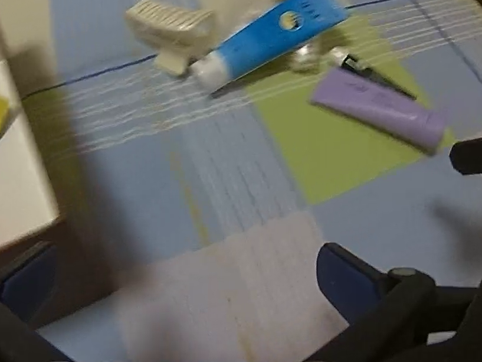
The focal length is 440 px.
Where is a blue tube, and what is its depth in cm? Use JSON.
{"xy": [311, 10], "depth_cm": 35.5}
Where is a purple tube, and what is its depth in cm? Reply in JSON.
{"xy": [353, 95], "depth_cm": 33.5}
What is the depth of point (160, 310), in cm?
26.4
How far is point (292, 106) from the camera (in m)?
0.349
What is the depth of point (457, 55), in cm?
37.9
